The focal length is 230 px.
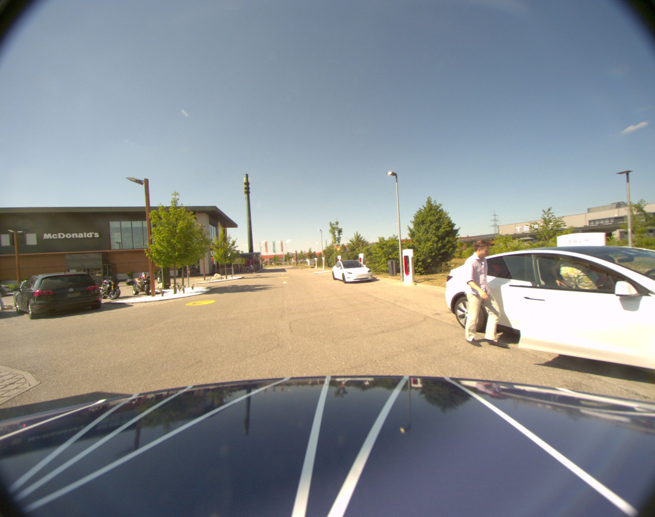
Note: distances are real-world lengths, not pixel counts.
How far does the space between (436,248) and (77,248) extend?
134 ft

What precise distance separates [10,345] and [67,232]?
3425cm

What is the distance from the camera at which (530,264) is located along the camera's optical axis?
12.2ft

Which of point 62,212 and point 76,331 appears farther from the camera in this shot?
point 62,212

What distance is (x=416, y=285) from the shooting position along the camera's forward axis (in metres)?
11.8

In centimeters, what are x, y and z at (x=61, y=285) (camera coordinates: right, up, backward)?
(-952, -85, -818)

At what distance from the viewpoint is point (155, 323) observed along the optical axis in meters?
6.84

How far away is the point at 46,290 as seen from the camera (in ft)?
25.9

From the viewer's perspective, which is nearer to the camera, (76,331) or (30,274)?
(76,331)

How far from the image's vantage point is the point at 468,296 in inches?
154

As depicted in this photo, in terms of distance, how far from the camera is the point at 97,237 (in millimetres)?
28861

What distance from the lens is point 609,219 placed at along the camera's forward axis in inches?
1931

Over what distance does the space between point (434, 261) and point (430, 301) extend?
24.5 feet

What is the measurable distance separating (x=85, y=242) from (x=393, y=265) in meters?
37.4

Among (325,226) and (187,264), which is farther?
(325,226)

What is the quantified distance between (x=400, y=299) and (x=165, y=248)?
11045mm

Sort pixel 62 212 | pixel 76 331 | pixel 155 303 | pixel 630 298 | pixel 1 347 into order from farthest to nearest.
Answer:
1. pixel 62 212
2. pixel 155 303
3. pixel 76 331
4. pixel 1 347
5. pixel 630 298

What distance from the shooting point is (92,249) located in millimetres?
28933

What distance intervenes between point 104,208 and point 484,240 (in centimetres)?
7255

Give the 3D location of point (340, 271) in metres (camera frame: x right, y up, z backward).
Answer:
(0.80, -0.69, -15.64)

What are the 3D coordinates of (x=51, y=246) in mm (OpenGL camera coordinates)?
(-34016, 1762, -28169)

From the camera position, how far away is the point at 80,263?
27832 mm

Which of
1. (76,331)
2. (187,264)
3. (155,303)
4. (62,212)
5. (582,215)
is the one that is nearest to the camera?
(76,331)
